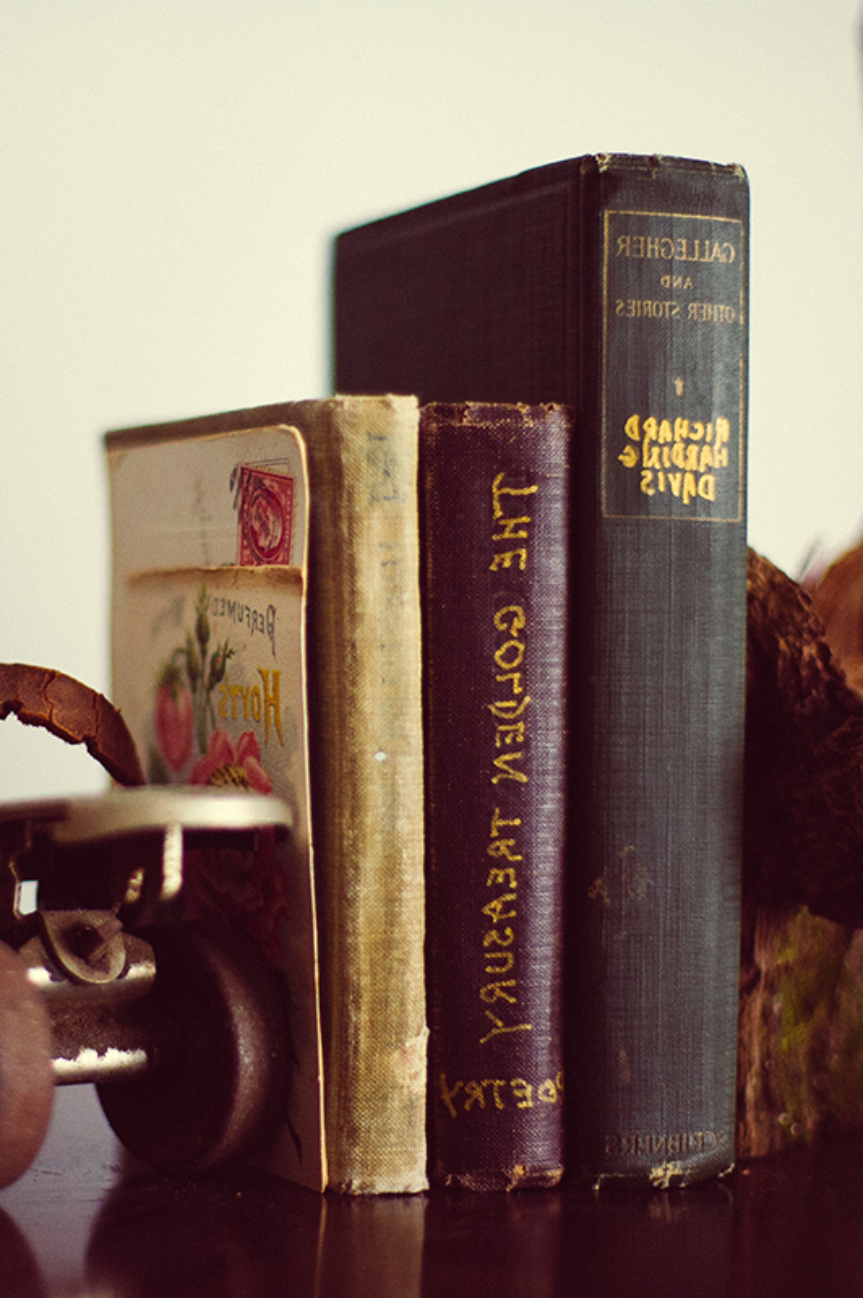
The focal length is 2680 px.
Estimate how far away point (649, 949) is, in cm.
55.7
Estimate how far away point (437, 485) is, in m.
0.55
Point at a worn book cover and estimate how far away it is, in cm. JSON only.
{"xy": [635, 601], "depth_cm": 55.5}
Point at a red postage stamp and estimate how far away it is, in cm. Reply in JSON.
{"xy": [263, 516], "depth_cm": 55.6}
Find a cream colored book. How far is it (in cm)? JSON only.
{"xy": [341, 714], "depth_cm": 54.1}
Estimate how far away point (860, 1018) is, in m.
0.61
